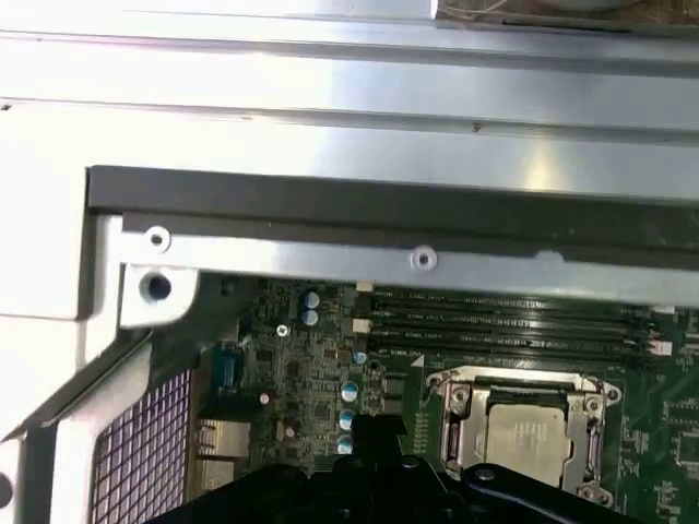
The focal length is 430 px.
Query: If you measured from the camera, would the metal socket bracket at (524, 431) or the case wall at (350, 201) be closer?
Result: The case wall
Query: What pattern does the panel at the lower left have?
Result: A grid of small squares
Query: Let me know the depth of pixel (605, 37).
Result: 0.252 m
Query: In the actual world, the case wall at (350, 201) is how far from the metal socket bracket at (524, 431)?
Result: 0.196 m
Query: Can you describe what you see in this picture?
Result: A black gripper reaches over a green circuit board with a processor in a metal socket, inside a silvery metal frame.
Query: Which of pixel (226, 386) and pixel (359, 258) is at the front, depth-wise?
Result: Pixel (359, 258)
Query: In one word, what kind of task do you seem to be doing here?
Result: Assembly
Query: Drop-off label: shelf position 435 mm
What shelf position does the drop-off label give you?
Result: The label gives a shelf position of 435 mm.
